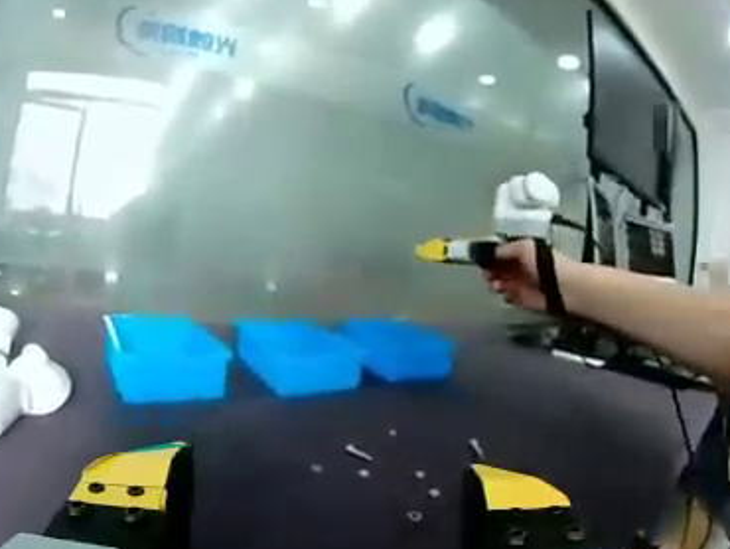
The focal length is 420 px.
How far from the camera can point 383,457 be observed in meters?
0.335

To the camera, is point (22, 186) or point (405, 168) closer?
point (22, 186)

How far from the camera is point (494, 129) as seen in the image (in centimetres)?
111.0

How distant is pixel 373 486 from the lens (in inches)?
11.23

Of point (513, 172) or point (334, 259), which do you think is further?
point (513, 172)

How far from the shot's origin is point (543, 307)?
1.487 feet

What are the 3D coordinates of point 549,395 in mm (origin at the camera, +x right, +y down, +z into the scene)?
(265, 170, 536)

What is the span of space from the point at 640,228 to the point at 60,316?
1.636 metres

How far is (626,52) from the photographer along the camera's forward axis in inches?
32.87

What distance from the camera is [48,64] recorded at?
1.621ft

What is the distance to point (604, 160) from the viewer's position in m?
0.776

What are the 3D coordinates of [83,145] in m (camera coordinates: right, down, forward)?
(-0.469, -0.222, 0.565)

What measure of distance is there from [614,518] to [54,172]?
0.855 metres

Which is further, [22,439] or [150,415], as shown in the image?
[150,415]

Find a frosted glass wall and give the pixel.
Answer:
(279, 117)

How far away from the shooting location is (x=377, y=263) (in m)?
0.941

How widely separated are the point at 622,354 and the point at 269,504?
2.561 ft

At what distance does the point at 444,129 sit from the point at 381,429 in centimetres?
82.1
